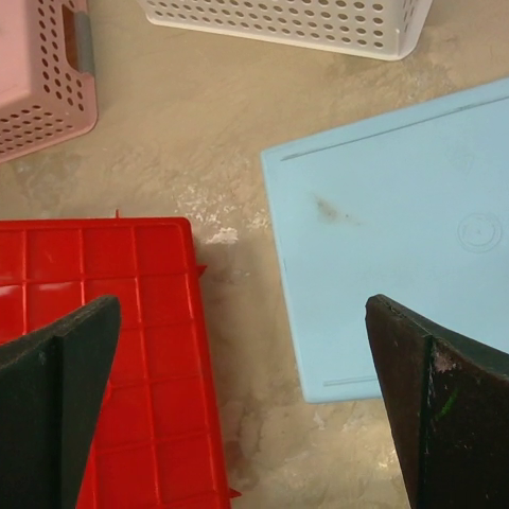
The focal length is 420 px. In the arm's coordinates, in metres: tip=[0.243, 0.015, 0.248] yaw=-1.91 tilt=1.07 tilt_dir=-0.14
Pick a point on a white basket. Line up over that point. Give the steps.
White basket: pixel (376, 29)
Going straight down, the gripper lands at: (320, 310)
Offset right in the picture ≈ 0.048 m
Offset up in the picture ≈ 0.233 m
Picture right, in the arm's axes = (cos(yaw), sin(yaw)) = (cos(-1.91), sin(-1.91)) = (-0.333, -0.943)
Picture up, in the arm's axes = (-sin(yaw), cos(yaw)) = (0.943, -0.333)
Move = offset right * picture right + offset up * picture up = 0.048 * (-0.333, -0.943) + 0.233 * (0.943, -0.333) = (0.204, -0.123) m
Target = tip + move = (0.243, 0.015) + (0.204, -0.123) = (0.447, -0.108) m
Distance to move = sqrt(0.204^2 + (-0.123)^2) = 0.238 m
Lined up to begin with (within 0.02 m)? 0.238 >= 0.02, so no
